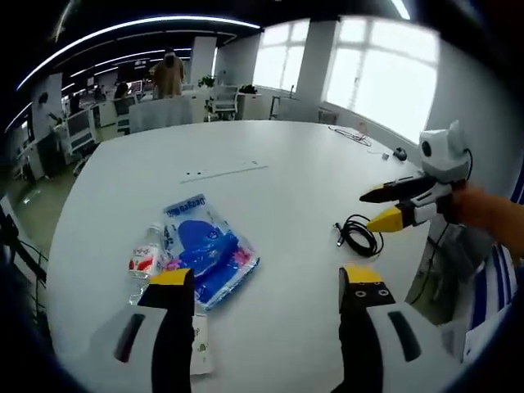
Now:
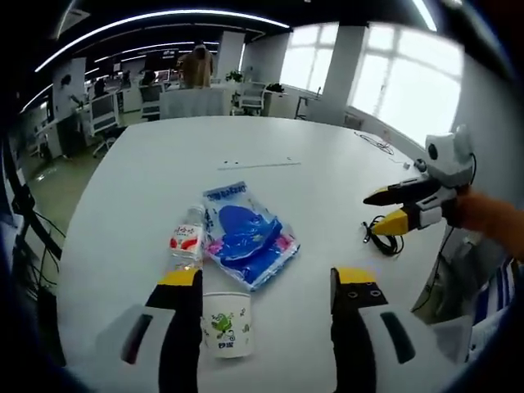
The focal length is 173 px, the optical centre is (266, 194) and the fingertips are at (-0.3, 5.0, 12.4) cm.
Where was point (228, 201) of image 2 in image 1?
[187, 215]
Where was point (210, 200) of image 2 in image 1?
[170, 216]
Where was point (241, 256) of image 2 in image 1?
[195, 275]
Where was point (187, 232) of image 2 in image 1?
[142, 252]
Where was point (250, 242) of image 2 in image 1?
[206, 259]
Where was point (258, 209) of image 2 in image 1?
[217, 222]
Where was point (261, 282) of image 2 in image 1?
[217, 301]
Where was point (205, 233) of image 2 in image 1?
[164, 252]
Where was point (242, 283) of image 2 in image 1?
[197, 303]
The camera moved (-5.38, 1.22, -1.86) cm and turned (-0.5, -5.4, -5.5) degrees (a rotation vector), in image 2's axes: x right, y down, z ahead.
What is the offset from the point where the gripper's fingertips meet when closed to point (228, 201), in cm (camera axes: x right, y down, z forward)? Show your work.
Match in image 1: (187, 215)
Lens distortion: too large to triangulate
Depth ≈ 37.1 cm
Right of the camera ≈ -8.3 cm
Down from the camera ≈ 1.3 cm
Offset = (right, down, depth) - fingertips = (-8.3, 1.3, 37.1) - (-0.3, 5.0, 12.4) = (-8.0, -3.7, 24.7) cm
If I closed now, would that point be between the fingertips? no
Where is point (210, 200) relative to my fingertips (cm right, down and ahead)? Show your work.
Match in image 1: (170, 216)
Lens distortion: too large to triangulate
Depth ≈ 36.2 cm
Right of the camera ≈ -12.2 cm
Down from the camera ≈ 1.1 cm
Offset = (right, down, depth) - fingertips = (-12.2, 1.1, 36.2) - (-0.3, 5.0, 12.4) = (-11.9, -3.9, 23.8) cm
If I closed now, would that point be between the fingertips? no
